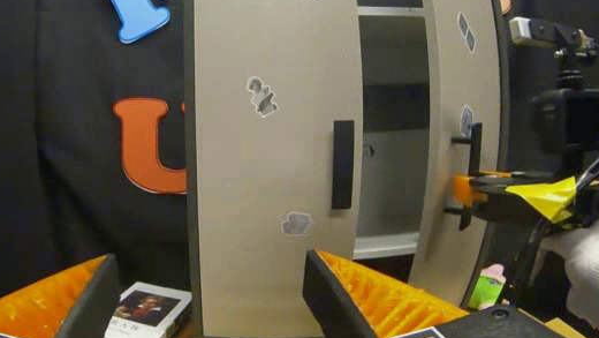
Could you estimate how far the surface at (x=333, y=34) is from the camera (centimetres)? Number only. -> 49.4
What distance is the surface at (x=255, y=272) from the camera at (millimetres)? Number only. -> 592
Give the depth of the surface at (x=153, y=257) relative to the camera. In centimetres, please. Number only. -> 101.4
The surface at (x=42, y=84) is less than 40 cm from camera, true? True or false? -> False.
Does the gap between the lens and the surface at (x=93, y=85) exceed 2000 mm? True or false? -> False.
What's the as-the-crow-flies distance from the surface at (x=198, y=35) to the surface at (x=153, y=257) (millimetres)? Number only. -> 813
